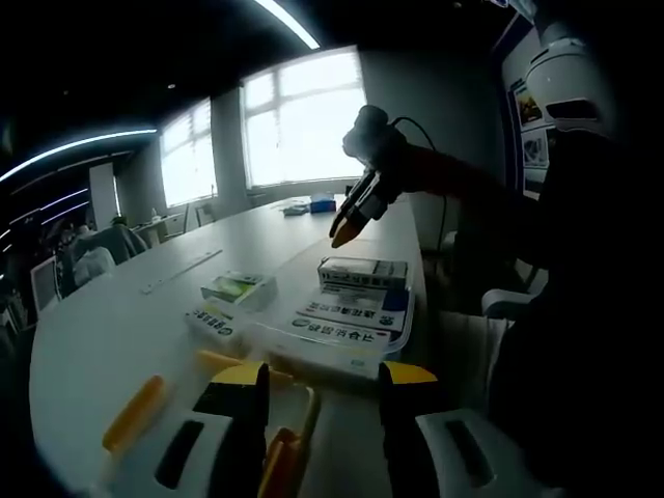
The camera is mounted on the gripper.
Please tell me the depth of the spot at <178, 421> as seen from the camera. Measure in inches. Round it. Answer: ~2 inches
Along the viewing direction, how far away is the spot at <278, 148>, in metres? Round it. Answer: ~2.46 metres
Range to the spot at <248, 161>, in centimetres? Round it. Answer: ~263 centimetres
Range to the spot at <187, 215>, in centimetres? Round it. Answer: ~185 centimetres
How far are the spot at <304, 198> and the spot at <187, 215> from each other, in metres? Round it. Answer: ~1.23 metres
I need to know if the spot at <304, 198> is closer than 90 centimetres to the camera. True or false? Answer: false
